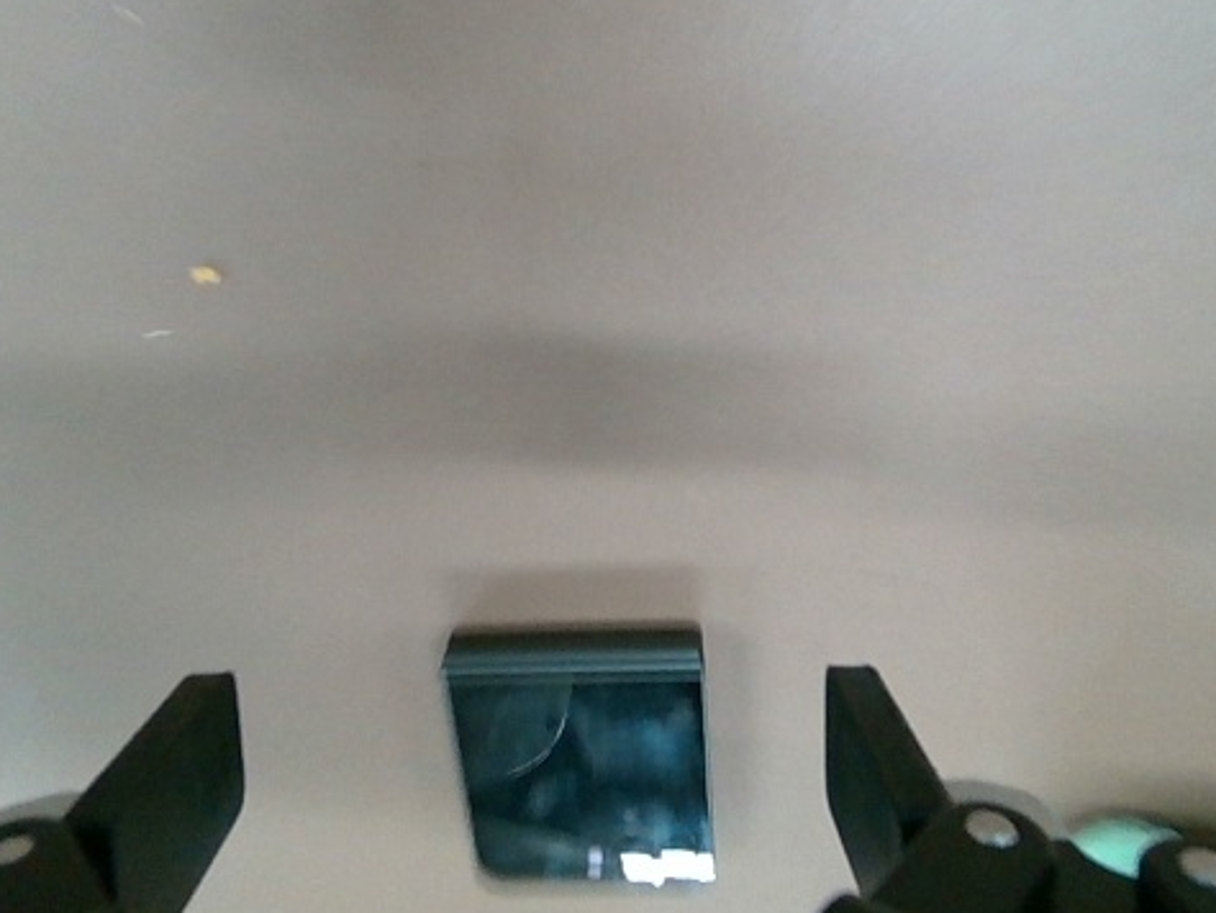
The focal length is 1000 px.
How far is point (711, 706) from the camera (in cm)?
29.1
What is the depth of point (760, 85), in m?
0.23
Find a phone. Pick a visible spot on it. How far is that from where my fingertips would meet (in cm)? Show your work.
Where the fingertips would meet: at (533, 685), depth ~ 16.4 cm
Phone: at (578, 757), depth ~ 28.6 cm
Ahead = object depth - fingertip depth = 28.6 - 16.4 = 12.2 cm
Right of the fingertips ~ 0.5 cm
Down from the fingertips ~ 6.6 cm
Total distance = sqrt(ahead**2 + right**2 + down**2) = sqrt(12.2**2 + 0.5**2 + 6.6**2) = 13.9 cm
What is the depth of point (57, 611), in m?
0.29
